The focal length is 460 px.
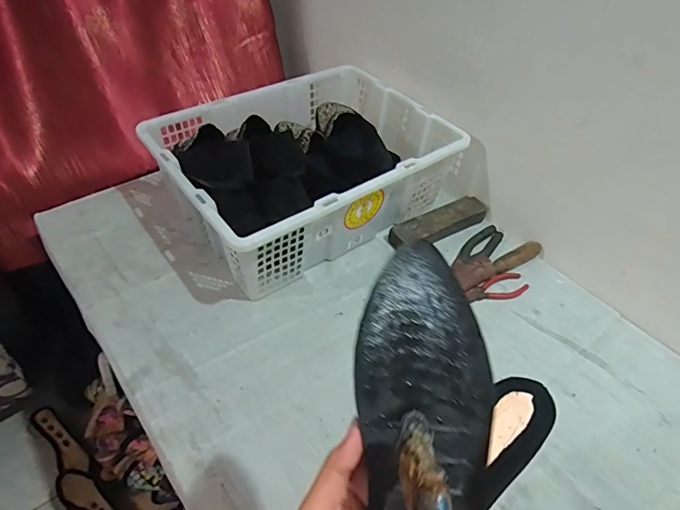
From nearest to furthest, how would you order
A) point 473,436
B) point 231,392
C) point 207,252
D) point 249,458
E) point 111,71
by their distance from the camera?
point 473,436 → point 249,458 → point 231,392 → point 207,252 → point 111,71

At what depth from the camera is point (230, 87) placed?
1046 millimetres

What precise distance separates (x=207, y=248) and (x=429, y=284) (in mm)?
606

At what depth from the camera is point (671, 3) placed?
55.8 centimetres

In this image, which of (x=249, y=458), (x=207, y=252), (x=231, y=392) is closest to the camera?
(x=249, y=458)

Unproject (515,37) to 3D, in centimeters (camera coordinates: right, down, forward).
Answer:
(28.4, -35.2, 75.1)

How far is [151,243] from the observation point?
0.81m

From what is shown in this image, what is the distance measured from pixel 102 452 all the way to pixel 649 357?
1162 mm

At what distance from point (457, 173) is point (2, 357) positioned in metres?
1.11

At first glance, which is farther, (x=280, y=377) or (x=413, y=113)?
(x=413, y=113)

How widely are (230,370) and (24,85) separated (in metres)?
0.64

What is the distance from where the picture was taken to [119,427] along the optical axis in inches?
42.79

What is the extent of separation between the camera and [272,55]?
1084mm

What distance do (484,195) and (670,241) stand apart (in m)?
0.32

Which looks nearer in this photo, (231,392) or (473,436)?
(473,436)

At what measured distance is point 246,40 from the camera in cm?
102.8

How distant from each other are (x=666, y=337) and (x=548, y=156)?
333 millimetres

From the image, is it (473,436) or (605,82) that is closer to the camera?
(473,436)

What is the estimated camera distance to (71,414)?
1325 millimetres

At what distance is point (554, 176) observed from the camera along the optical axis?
2.467 feet

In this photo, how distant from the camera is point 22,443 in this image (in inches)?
50.43

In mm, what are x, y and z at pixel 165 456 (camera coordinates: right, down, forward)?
(-210, 243, 557)

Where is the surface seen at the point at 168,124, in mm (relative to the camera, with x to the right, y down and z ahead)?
(-296, -225, 801)
